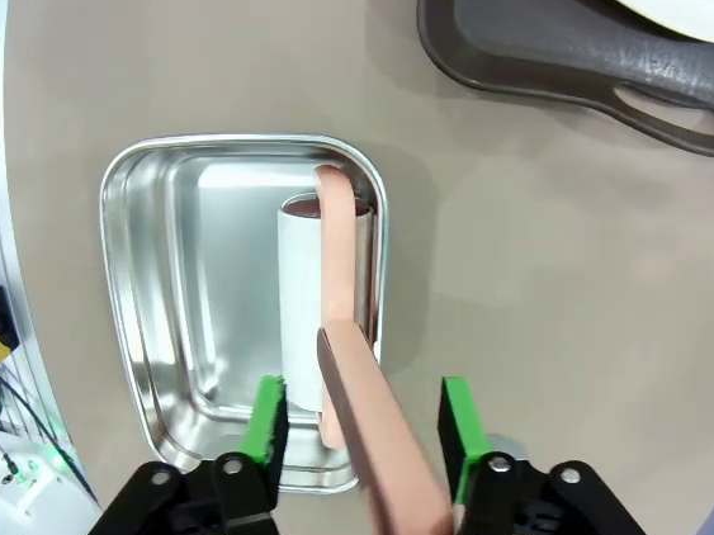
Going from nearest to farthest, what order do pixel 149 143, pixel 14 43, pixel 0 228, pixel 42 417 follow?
pixel 149 143 < pixel 14 43 < pixel 0 228 < pixel 42 417

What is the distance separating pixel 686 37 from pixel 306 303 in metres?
0.256

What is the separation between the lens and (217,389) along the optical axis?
27.7cm

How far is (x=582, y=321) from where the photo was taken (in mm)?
251

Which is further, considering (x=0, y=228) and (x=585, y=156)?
(x=0, y=228)

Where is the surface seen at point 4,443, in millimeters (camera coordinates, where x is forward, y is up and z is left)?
(502, -251, 527)

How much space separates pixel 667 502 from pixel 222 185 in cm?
43.6

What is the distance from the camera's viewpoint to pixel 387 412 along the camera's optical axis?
0.443ft

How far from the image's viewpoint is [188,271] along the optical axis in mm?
252

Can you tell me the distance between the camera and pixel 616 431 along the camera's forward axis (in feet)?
0.913

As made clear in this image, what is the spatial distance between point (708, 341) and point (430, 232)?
0.713 ft

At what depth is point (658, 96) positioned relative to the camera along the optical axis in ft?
0.665

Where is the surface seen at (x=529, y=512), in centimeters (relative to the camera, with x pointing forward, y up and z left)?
(9.5, -5.9, -4.2)

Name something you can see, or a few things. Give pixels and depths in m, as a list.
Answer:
- white roll (301,293): 0.206 m
- salmon handle (345,358): 0.163 m

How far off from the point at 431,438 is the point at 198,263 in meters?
0.182

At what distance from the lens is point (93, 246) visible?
251 mm

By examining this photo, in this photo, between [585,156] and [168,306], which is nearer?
[585,156]

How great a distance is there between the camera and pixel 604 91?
0.629 ft
